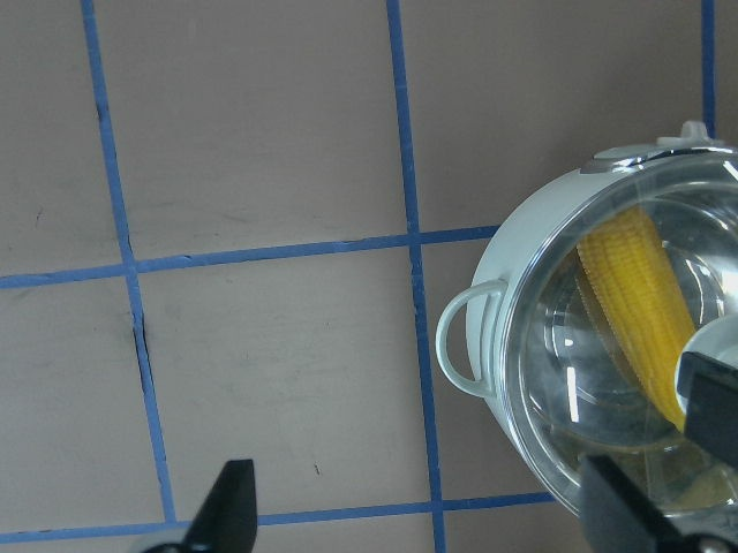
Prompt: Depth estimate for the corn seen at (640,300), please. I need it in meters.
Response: 0.35 meters

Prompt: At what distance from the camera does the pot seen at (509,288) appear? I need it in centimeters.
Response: 32 centimeters

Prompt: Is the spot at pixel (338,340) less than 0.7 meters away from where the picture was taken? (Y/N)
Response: Y

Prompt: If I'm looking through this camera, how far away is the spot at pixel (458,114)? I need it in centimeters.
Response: 43 centimeters

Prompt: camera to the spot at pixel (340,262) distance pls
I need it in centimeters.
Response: 44 centimeters

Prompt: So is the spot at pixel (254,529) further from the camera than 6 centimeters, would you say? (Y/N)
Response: Y

